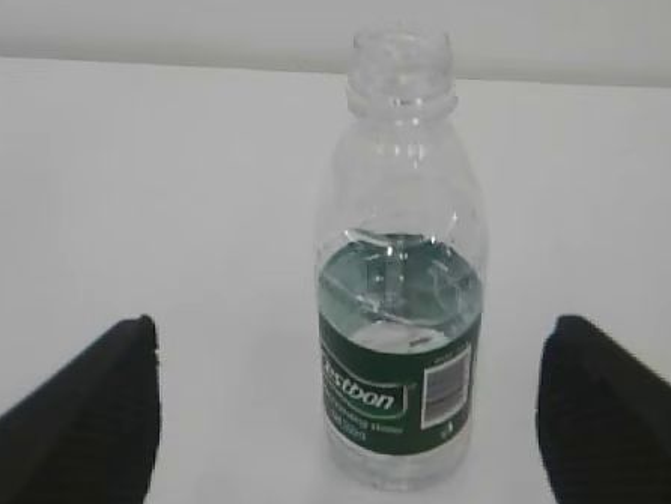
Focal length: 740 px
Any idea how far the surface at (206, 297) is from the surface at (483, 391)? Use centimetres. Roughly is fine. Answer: 15cm
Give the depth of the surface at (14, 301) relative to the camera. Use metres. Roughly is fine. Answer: 0.39m
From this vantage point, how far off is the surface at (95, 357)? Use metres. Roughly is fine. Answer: 0.10m
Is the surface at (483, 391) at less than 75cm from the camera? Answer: yes
